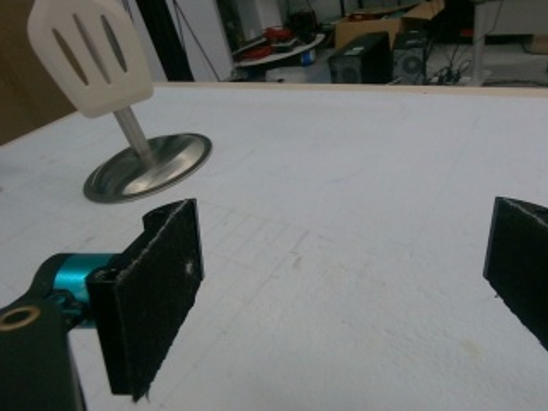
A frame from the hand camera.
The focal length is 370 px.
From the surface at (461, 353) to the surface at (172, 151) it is 362 mm.
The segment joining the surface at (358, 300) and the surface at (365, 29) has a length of 2671 mm.
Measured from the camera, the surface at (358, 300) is 213 mm away.
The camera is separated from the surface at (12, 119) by 1803 mm.
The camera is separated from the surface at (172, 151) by 438 mm.
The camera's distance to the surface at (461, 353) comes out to 172 mm.
